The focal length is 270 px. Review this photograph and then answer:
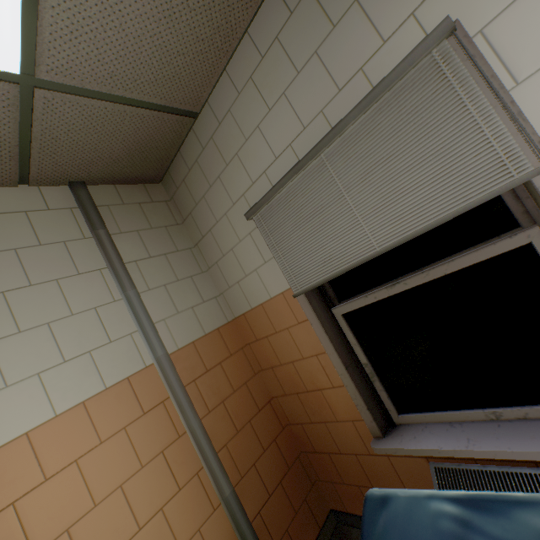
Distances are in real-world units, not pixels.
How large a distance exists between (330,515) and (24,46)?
11.4 feet

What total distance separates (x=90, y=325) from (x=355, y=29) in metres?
2.17

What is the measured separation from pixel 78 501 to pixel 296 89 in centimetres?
245

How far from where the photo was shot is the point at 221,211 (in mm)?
2133

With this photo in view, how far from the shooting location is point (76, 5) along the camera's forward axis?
3.65 ft

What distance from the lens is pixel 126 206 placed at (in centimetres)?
221

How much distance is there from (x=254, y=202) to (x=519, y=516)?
1818mm

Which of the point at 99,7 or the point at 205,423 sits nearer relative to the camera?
the point at 99,7

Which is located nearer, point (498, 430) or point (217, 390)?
point (498, 430)

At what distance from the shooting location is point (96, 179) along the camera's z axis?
207cm

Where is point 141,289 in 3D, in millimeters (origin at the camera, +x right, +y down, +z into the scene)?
(-956, 147, 2006)

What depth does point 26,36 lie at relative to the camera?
3.72ft

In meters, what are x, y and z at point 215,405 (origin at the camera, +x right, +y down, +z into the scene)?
(-0.40, 1.00, 2.00)

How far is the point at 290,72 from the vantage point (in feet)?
4.92

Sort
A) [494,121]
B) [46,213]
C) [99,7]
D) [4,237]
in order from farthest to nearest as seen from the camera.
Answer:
[46,213]
[4,237]
[99,7]
[494,121]

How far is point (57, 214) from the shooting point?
1860 millimetres

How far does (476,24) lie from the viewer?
39.9 inches

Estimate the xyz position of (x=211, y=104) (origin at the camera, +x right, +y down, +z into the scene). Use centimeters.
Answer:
(-42, -118, 192)

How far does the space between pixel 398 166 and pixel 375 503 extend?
137 cm

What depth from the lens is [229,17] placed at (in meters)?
1.46

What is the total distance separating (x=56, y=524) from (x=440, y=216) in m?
2.28

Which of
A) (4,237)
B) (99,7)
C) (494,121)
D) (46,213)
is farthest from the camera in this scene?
(46,213)
